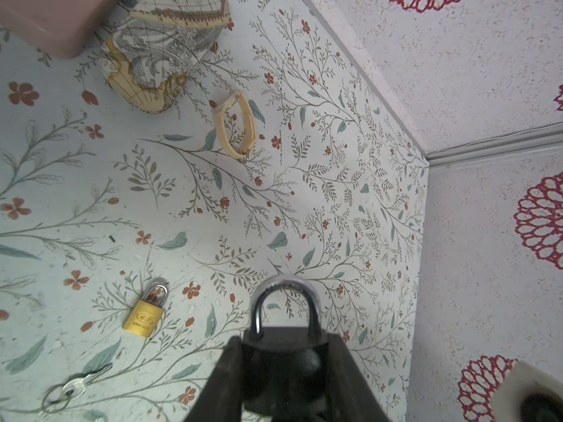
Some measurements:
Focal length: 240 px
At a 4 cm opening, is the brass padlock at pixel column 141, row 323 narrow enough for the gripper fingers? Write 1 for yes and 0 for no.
1
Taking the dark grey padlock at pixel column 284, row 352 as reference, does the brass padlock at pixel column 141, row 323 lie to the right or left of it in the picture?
Left.
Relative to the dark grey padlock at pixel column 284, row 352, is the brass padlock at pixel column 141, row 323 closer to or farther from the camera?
Farther.
